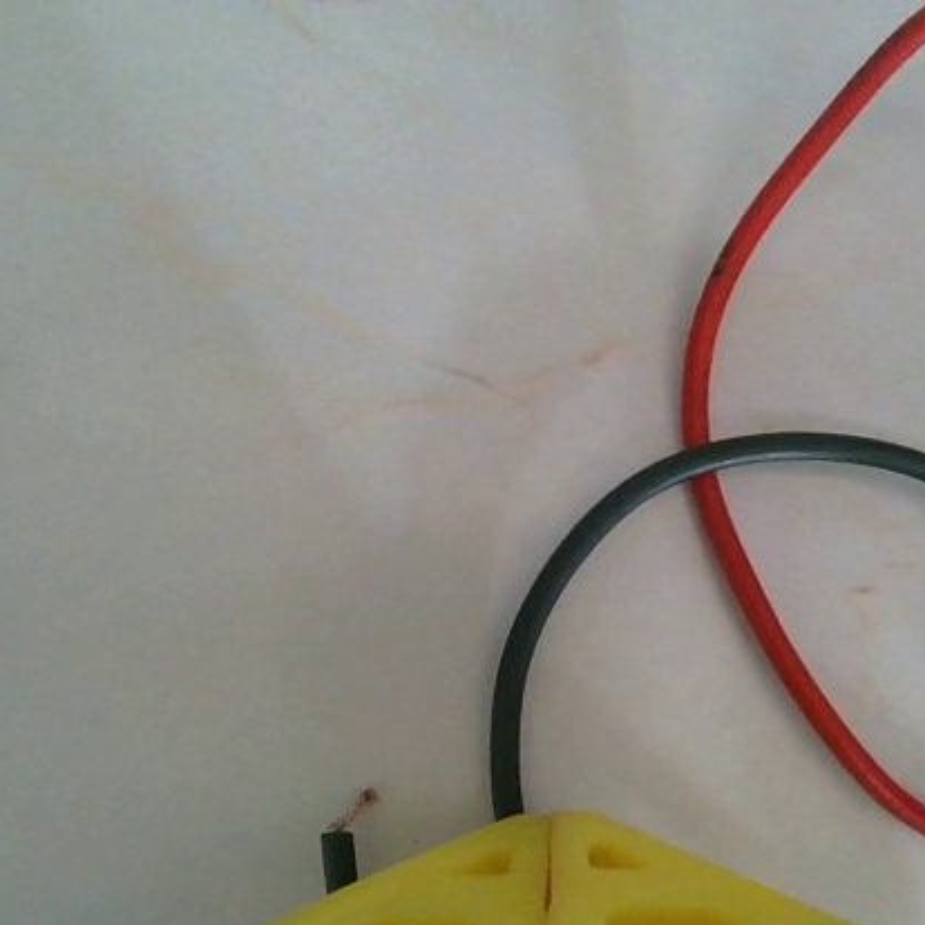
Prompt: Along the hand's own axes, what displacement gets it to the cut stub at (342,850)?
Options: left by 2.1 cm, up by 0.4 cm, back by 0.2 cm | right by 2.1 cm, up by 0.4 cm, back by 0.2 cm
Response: left by 2.1 cm, up by 0.4 cm, back by 0.2 cm

